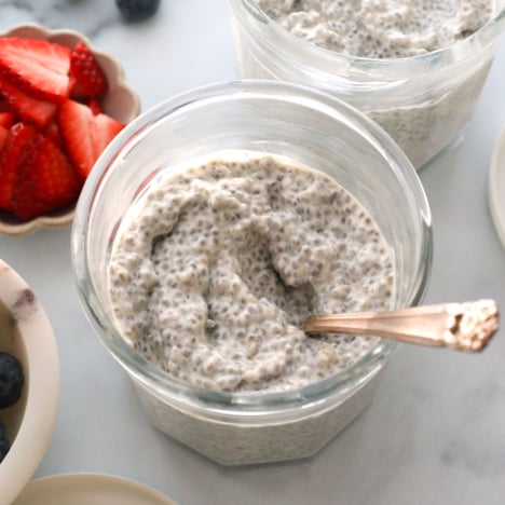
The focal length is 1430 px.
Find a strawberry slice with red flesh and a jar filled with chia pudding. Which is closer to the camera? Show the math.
Strawberry slice with red flesh: at (85, 134), depth ≈ 40.7 cm
Jar filled with chia pudding: at (250, 264), depth ≈ 35.9 cm
Compare the depths: 35.9 < 40.7
Closer to the camera: jar filled with chia pudding
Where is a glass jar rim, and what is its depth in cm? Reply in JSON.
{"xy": [165, 378], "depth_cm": 32.1}
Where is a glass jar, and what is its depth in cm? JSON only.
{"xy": [299, 142], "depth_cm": 37.9}
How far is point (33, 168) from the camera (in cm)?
40.1
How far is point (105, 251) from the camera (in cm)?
35.7
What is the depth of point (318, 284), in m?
0.35
